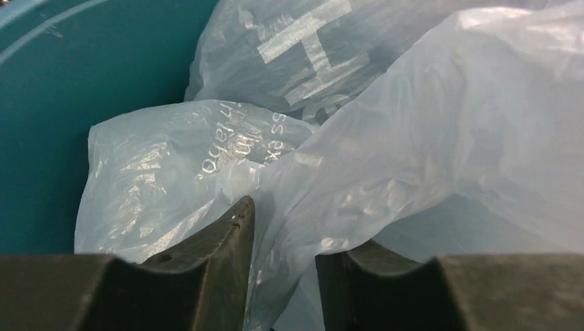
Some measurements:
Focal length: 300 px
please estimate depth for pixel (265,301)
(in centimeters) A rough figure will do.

12 centimeters

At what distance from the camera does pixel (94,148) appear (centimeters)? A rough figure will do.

14 centimeters

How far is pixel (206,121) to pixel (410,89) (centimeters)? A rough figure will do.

10 centimeters

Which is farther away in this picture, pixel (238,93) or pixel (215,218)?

pixel (238,93)

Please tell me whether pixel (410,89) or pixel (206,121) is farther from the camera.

pixel (206,121)

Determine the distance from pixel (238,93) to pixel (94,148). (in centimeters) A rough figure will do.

8 centimeters

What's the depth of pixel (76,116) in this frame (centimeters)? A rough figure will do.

14 centimeters

